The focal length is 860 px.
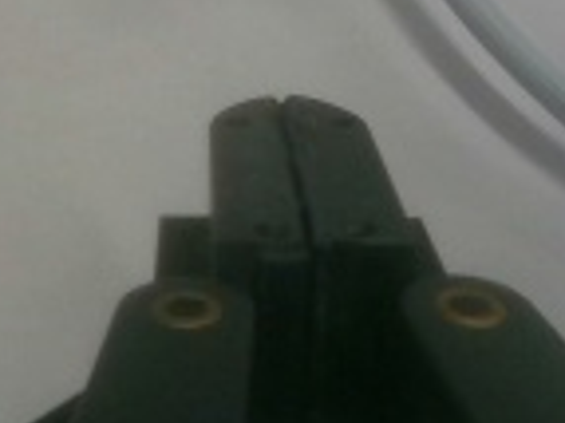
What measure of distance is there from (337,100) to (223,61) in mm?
26

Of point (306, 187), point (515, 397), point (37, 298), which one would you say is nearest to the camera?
point (515, 397)

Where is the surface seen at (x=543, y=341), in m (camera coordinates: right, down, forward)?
(0.021, 0.010, 0.072)

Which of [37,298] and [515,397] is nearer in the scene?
[515,397]

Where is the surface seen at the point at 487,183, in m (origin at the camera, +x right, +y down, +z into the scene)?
(0.041, -0.006, 0.180)

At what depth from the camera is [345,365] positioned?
8.4cm

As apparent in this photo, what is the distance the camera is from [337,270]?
0.271 feet

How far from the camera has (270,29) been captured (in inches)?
7.35

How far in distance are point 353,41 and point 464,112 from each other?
0.092 ft

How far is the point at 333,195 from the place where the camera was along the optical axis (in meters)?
0.09

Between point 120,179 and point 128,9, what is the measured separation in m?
0.04

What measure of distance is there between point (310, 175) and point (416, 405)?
0.095ft

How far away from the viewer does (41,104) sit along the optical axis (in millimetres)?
178

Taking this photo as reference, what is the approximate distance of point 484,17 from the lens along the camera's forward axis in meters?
0.17

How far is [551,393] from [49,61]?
0.14m

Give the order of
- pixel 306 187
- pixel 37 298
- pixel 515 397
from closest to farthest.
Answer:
pixel 515 397 < pixel 306 187 < pixel 37 298

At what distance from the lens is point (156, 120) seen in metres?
0.18

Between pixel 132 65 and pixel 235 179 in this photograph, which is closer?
pixel 235 179

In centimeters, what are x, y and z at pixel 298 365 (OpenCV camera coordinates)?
(0.1, 1.4, 8.4)

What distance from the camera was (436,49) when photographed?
188 millimetres

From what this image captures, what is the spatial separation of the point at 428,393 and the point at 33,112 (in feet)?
0.43

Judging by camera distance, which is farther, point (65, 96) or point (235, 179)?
point (65, 96)

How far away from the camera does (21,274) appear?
168 millimetres
